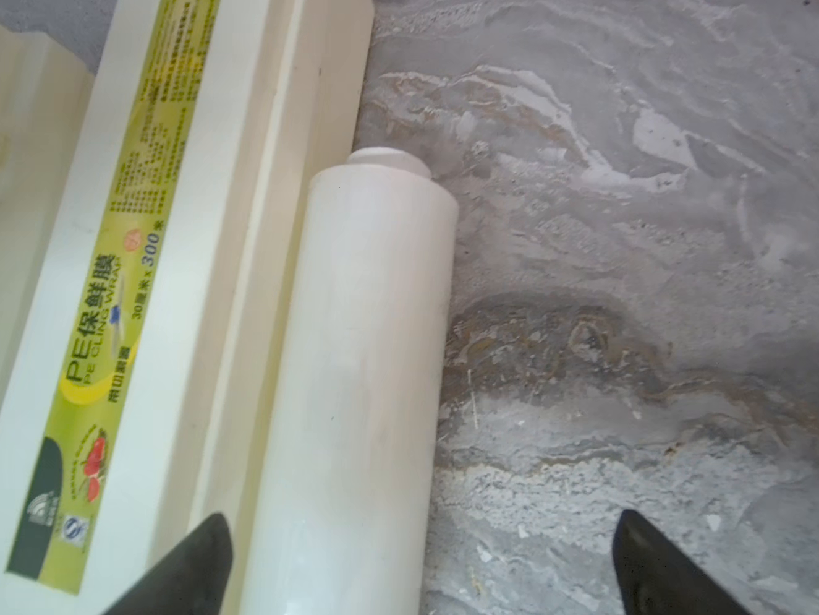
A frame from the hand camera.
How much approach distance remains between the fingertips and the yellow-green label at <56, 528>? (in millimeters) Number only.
27
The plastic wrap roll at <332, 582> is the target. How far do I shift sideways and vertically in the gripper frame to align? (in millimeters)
left: 31, then down: 50
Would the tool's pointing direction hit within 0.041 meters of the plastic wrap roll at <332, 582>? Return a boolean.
false
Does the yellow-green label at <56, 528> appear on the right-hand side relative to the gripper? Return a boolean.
false
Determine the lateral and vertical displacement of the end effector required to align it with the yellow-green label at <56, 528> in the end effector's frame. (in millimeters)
left: 122, then down: 36
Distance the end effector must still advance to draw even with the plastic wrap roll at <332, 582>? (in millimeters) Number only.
20
